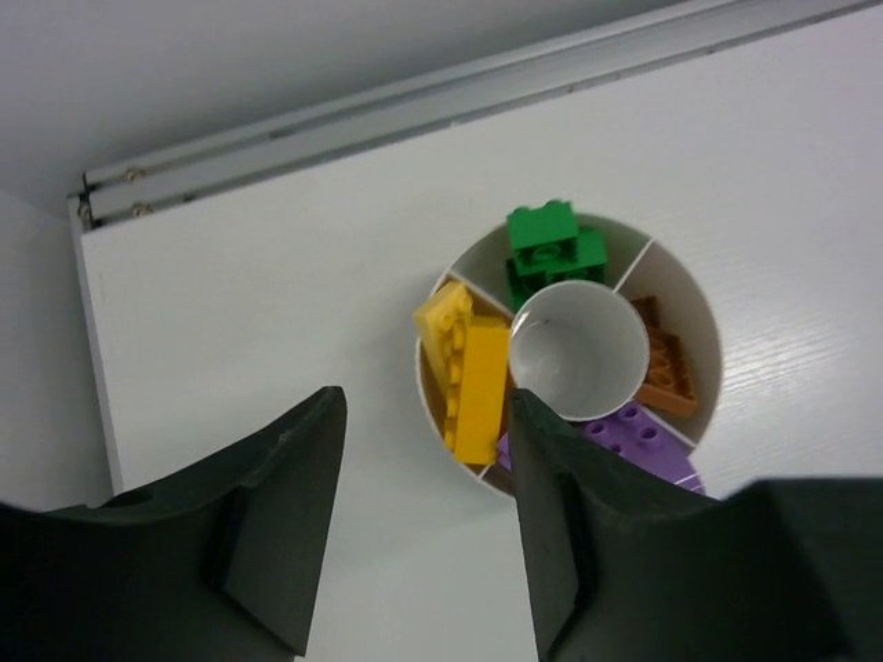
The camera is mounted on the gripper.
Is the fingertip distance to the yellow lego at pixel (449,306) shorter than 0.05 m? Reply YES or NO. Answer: NO
